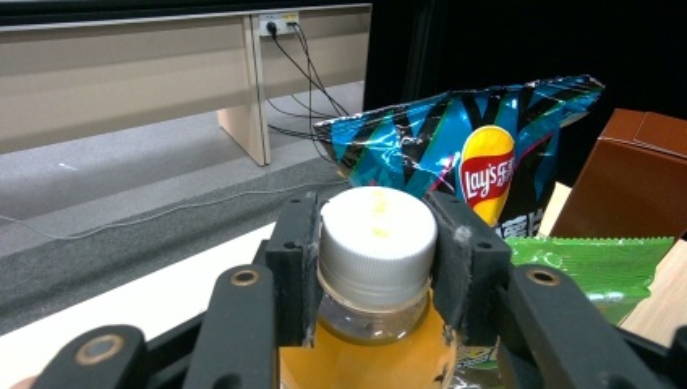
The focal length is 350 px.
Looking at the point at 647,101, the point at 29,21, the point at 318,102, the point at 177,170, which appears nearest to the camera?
the point at 29,21

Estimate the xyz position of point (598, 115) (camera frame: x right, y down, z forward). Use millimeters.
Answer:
(696, -216, 952)

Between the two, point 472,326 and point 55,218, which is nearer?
point 472,326

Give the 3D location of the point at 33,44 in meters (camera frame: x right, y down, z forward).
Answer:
(-0.881, -0.428, 0.994)

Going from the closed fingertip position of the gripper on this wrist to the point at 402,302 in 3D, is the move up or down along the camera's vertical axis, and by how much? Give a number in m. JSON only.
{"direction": "down", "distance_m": 0.017}

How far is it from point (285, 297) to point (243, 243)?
319 millimetres

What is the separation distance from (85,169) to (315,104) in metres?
1.14

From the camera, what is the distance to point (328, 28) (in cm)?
149.1

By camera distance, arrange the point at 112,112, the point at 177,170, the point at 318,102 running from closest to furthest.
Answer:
the point at 112,112 < the point at 177,170 < the point at 318,102

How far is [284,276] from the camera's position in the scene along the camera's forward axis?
0.07 m

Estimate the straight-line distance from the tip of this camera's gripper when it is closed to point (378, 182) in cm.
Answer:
7.8

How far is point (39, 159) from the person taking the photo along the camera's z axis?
1.65 m

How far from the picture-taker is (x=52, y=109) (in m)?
1.09

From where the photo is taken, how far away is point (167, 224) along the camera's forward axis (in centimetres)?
134.8

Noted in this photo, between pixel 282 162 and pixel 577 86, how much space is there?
1.57 meters

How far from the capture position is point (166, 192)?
1.50 meters

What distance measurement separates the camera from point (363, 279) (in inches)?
3.10

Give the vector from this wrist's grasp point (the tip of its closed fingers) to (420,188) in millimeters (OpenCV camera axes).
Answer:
(31, -11, 73)

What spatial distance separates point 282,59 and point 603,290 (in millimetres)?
1461

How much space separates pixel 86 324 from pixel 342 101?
1722 millimetres

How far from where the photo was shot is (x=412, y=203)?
3.74 inches

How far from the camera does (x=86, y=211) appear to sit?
137.8cm

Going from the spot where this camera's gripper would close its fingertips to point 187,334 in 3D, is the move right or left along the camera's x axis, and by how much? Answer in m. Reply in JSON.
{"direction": "left", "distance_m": 0.039}

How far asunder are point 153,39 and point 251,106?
1.436 ft

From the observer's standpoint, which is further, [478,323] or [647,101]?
[647,101]

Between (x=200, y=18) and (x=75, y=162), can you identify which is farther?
(x=75, y=162)

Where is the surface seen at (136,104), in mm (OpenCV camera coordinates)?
(-723, -317, 1226)
